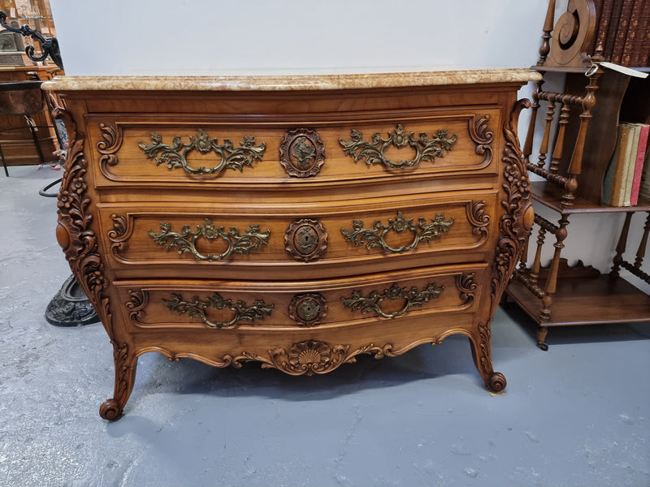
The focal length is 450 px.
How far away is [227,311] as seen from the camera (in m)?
1.36

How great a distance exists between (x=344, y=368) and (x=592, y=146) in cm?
128

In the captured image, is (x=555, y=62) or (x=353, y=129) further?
(x=555, y=62)

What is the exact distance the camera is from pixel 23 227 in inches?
123

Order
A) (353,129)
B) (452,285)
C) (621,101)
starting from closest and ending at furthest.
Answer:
(353,129), (452,285), (621,101)

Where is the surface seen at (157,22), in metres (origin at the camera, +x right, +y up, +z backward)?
(-0.60, 0.79, -1.60)

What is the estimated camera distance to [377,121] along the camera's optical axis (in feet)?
3.95

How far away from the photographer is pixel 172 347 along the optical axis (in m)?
1.43

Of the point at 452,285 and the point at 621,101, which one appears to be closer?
the point at 452,285

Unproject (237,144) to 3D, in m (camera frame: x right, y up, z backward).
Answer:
(-0.23, 0.26, -1.18)

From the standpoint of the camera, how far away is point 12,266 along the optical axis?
2566 mm

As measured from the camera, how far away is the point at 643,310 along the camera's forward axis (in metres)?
1.90

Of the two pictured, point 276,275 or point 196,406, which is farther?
point 196,406

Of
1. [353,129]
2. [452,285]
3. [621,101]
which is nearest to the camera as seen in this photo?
[353,129]

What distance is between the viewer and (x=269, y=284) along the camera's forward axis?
1305mm

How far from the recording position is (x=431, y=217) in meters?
1.31

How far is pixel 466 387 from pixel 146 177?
50.5 inches

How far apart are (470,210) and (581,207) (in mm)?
652

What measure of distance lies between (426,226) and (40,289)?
2.07 metres

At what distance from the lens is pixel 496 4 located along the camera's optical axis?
1746 mm

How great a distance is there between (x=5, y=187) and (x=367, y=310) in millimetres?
4093

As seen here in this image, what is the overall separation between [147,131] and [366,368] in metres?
1.14

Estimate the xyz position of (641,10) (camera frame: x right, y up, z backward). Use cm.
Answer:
(110, 81, -157)
